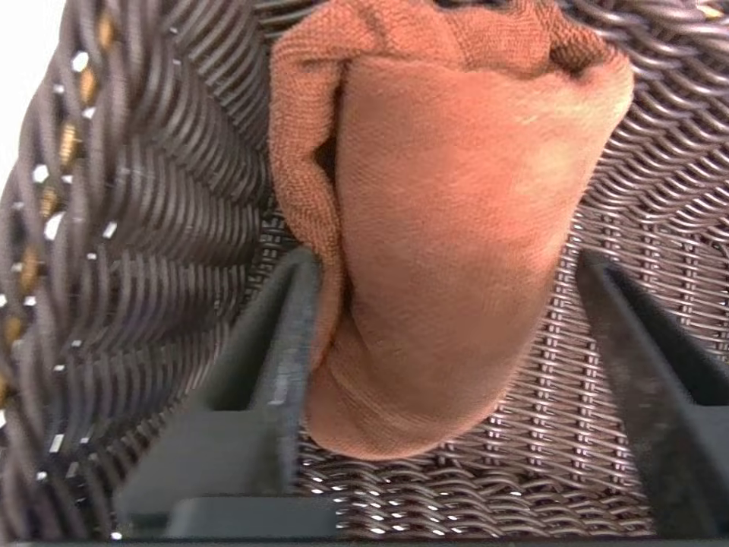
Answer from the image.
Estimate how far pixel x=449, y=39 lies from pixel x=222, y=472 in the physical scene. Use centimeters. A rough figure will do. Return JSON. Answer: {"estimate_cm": 9}
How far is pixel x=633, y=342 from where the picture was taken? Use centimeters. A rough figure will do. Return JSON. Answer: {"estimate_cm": 10}
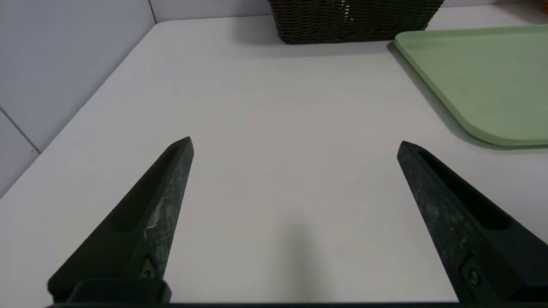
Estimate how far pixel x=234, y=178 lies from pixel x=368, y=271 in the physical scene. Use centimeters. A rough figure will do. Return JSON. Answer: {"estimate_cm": 13}
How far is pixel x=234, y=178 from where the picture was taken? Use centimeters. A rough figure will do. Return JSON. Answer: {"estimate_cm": 24}
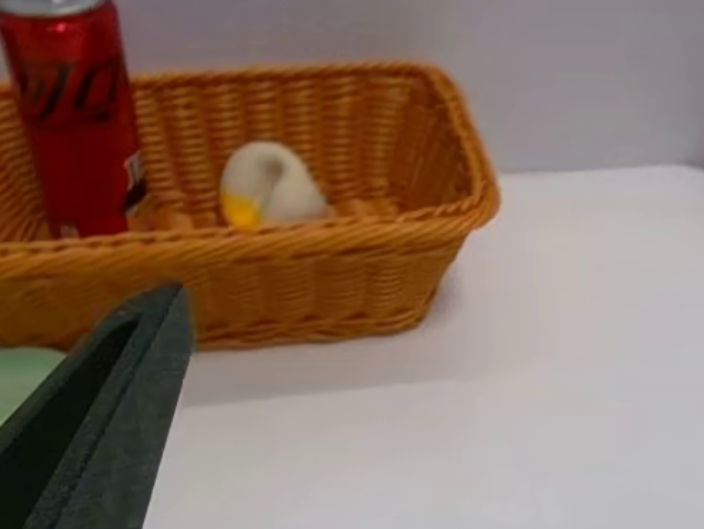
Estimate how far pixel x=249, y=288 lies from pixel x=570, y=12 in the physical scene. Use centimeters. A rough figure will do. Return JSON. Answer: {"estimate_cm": 27}
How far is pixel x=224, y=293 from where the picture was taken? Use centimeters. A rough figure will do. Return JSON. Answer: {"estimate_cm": 45}
